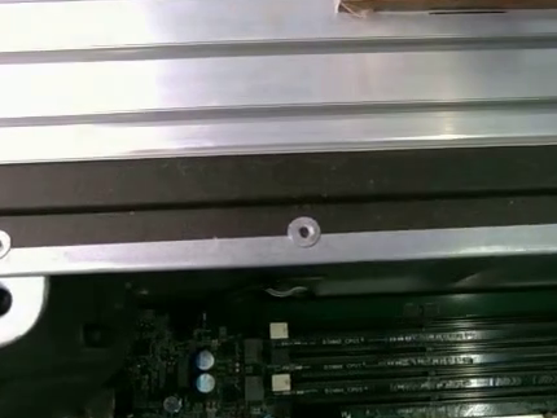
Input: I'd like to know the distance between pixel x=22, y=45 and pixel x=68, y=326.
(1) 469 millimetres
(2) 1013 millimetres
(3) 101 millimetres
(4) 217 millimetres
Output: (4) 217 millimetres
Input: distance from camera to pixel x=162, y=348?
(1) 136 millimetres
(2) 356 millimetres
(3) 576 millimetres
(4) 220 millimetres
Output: (4) 220 millimetres
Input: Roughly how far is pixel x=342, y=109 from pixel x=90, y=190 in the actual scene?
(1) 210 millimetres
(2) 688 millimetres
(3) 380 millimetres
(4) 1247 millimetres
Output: (1) 210 millimetres
